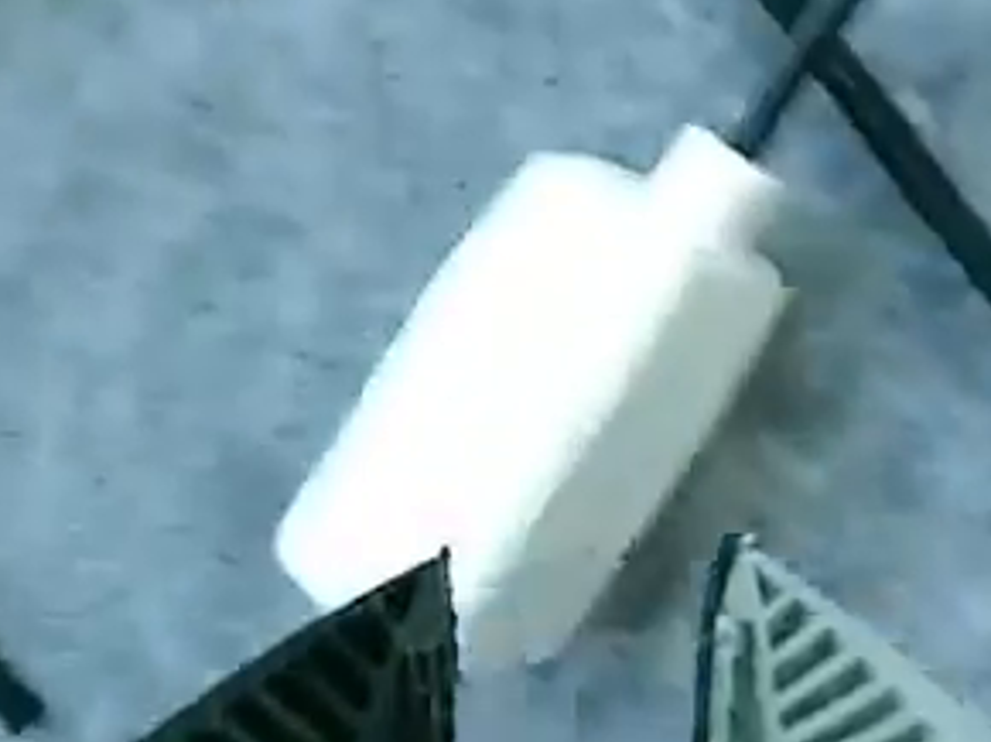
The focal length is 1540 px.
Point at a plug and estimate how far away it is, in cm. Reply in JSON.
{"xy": [589, 326], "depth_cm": 14.1}
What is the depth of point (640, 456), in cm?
14.6
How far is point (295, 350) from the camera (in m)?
0.17
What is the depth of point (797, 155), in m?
0.15
